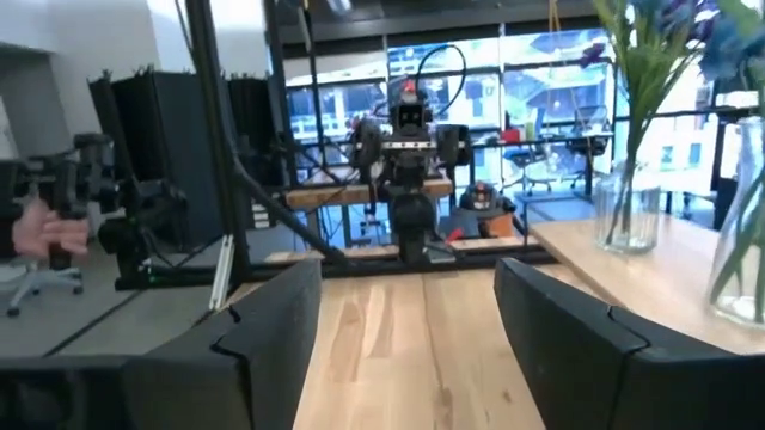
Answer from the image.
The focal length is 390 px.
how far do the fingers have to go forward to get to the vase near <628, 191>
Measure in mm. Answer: Approximately 293 millimeters.
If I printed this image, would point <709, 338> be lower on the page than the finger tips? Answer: Yes.
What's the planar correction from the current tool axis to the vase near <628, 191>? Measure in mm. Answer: Move 249 millimeters to the right and 67 millimeters down.
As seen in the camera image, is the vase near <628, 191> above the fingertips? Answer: Yes.
